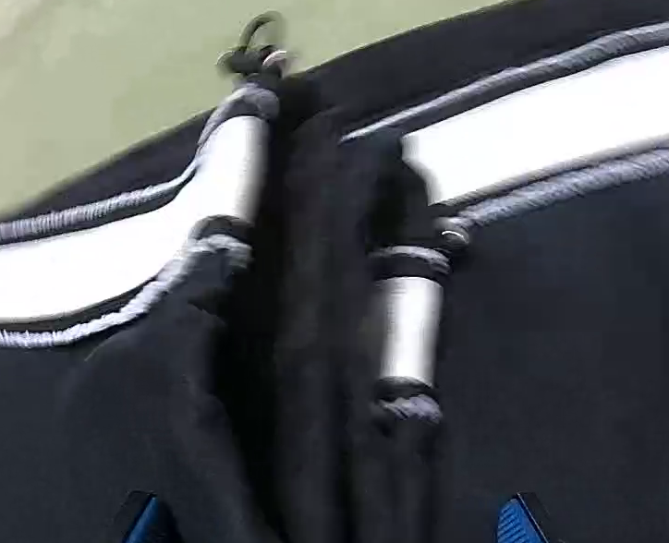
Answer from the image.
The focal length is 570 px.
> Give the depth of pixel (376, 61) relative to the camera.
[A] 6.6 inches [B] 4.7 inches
[A]
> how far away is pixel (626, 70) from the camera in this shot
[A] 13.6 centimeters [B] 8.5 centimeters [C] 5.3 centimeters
[A]
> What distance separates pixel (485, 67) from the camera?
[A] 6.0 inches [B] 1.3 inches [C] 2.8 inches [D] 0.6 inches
[A]
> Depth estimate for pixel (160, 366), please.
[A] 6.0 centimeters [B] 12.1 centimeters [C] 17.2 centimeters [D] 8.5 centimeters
[B]
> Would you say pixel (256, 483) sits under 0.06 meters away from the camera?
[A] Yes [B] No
[B]
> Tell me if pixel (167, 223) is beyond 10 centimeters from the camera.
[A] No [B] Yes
[B]
